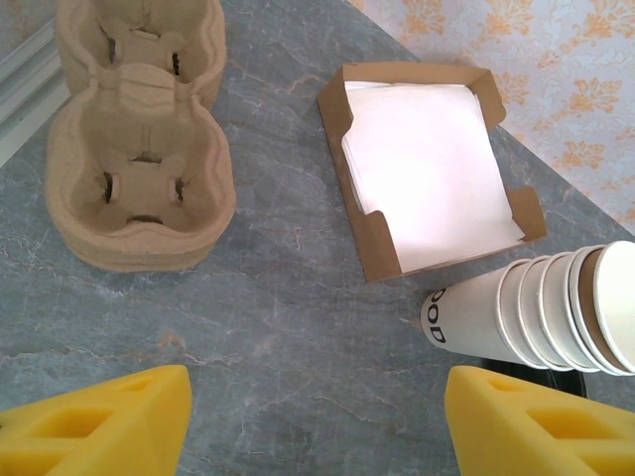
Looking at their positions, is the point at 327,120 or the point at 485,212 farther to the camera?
the point at 485,212

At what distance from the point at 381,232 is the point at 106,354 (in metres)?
0.241

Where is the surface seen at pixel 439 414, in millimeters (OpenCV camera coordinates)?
(125, 173, 383)

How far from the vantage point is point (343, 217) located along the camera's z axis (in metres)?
0.393

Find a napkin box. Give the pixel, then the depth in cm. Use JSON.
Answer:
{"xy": [427, 169], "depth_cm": 41.2}

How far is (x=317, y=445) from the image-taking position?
33.0 centimetres

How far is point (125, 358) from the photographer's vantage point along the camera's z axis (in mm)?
289

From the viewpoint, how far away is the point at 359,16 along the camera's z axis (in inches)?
18.63

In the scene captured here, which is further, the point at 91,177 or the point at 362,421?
the point at 362,421

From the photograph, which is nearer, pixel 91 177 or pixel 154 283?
pixel 91 177

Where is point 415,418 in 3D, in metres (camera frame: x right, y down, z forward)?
(0.098, 0.172, 0.371)

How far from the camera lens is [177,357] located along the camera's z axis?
0.994 ft

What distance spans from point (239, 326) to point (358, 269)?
0.129 m

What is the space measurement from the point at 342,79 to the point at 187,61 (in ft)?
0.473

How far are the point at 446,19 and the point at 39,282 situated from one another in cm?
49.1

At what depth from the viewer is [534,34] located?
1.403 feet

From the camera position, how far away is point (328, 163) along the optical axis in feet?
1.317

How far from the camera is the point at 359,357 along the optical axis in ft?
1.194

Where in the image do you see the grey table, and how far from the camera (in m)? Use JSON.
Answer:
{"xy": [279, 328], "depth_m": 0.340}
